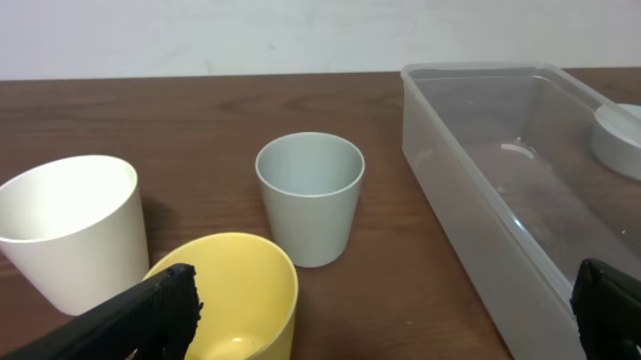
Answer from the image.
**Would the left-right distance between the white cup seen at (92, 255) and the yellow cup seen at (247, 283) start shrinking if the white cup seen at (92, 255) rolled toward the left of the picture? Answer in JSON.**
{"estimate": "no"}

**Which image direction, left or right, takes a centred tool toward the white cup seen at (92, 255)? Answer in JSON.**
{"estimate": "left"}

